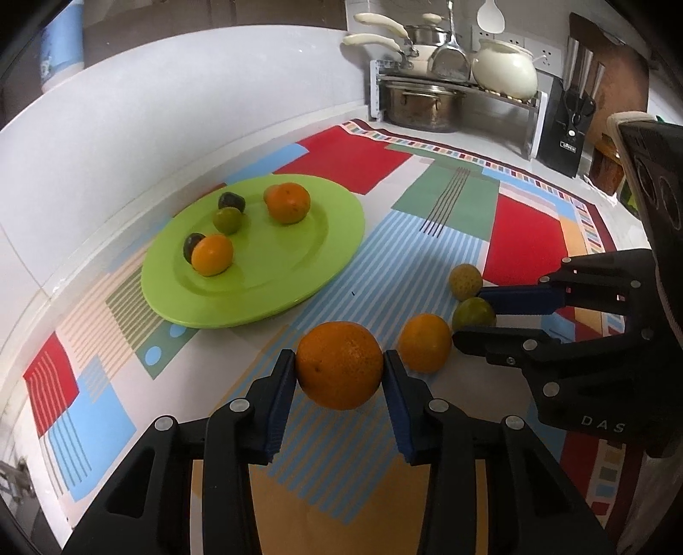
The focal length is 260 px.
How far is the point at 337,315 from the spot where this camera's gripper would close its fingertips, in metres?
0.051

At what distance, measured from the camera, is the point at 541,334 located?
0.093 meters

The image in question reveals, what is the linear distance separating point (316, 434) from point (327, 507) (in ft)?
0.139

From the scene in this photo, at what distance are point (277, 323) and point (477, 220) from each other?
0.745 ft

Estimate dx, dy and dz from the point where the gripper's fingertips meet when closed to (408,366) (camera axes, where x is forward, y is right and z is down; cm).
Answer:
(0.6, 3.9, 0.7)

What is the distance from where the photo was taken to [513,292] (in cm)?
12.9

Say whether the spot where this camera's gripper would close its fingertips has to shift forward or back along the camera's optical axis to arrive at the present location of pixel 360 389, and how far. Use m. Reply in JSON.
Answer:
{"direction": "back", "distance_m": 0.027}

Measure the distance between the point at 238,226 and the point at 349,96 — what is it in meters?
0.459

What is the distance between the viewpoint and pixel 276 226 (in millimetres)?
247

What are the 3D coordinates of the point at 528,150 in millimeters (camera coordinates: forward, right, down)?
(415, 433, -318)

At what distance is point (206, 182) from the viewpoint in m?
0.293

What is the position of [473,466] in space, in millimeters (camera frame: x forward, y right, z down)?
(49, 34, 45)

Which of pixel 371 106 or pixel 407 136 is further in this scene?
pixel 371 106

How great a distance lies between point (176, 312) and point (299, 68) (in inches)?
17.17

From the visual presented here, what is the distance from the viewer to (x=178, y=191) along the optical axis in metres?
0.264

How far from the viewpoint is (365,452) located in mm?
118

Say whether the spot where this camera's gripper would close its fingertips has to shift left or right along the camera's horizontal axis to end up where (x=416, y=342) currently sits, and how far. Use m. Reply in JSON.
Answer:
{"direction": "right", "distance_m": 0.042}

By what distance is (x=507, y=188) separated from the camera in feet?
1.004

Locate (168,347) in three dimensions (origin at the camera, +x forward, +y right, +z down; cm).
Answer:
(16.6, -12.9, 4.4)

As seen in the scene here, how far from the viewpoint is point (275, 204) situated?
0.741ft

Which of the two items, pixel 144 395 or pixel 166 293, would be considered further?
pixel 166 293

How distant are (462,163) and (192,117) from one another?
1.331ft

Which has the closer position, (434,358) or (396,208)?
(434,358)

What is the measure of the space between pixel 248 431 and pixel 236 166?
0.354 metres

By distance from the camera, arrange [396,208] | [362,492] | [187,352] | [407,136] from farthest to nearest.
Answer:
1. [407,136]
2. [396,208]
3. [187,352]
4. [362,492]

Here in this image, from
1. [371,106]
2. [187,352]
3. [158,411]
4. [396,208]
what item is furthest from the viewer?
[371,106]

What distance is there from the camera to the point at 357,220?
221 millimetres
